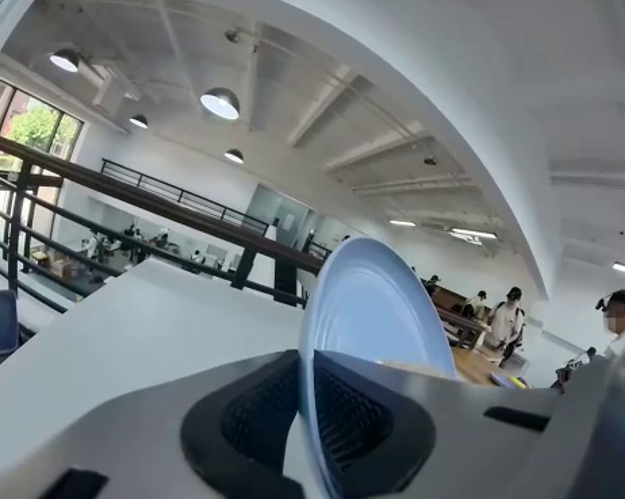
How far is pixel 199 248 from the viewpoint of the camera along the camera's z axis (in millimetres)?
5766

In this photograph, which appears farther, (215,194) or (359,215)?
(359,215)

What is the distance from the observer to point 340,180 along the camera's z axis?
6.573m

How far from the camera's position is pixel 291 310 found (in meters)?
0.872

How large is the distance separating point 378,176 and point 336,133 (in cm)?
179.6

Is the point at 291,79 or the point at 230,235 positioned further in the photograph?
the point at 291,79

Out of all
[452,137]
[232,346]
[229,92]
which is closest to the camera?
[232,346]

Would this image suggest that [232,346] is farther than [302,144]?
No

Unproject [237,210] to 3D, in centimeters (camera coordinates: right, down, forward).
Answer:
(-238.1, -126.1, 617.6)

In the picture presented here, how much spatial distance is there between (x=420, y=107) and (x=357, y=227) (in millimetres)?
6140

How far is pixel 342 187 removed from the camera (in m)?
6.872

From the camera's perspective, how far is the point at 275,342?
576 millimetres

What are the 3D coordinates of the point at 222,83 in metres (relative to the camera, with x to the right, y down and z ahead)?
(-1.936, -3.736, 3.549)

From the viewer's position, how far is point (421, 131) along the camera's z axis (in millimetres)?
3138

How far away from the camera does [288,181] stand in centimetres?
635.6

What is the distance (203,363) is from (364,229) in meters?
7.219

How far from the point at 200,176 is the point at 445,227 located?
732.3 centimetres

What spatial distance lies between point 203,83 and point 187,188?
10.031 ft

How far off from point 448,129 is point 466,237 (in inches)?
181.25

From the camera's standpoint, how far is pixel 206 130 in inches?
200.60

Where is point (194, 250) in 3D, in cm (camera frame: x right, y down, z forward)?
(-365.8, 4.0, 573.3)

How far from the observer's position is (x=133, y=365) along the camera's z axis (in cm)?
25.5

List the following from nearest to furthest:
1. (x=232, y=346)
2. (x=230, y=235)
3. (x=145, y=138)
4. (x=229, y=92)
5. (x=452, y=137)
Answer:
1. (x=232, y=346)
2. (x=230, y=235)
3. (x=452, y=137)
4. (x=229, y=92)
5. (x=145, y=138)
